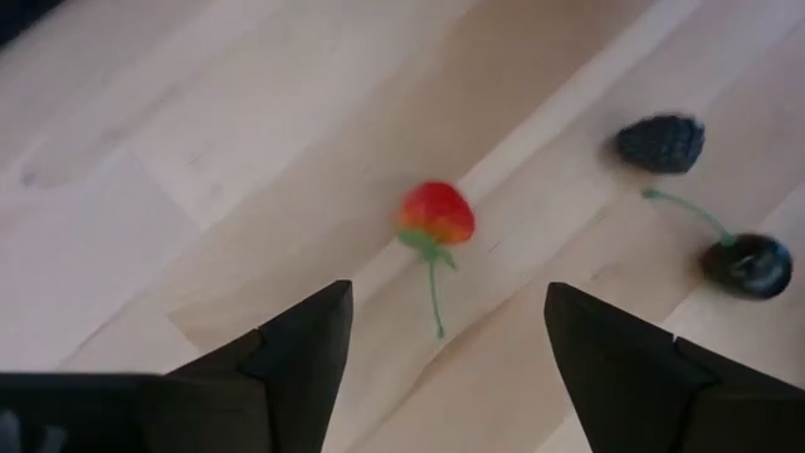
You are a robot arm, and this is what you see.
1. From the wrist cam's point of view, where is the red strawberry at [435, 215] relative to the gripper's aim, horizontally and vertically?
Left 0.0 cm, then up 1.4 cm.
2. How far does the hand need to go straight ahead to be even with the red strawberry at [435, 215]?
3.1 cm.
